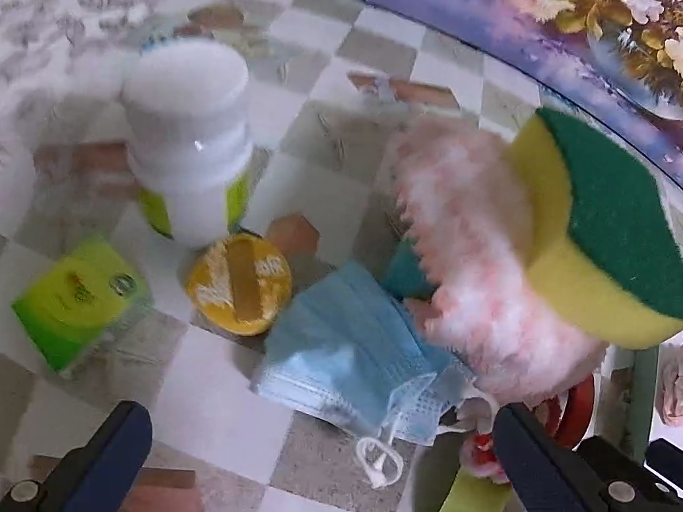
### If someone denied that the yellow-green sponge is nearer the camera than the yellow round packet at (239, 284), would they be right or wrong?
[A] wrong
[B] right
[A] wrong

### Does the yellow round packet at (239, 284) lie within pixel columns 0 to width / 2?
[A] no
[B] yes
[B] yes

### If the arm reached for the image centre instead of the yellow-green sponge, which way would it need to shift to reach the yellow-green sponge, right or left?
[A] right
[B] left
[A] right

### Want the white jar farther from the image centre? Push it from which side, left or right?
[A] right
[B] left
[A] right

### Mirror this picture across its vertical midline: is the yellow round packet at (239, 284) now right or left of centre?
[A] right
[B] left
[A] right

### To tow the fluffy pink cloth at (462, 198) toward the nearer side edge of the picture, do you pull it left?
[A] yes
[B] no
[B] no

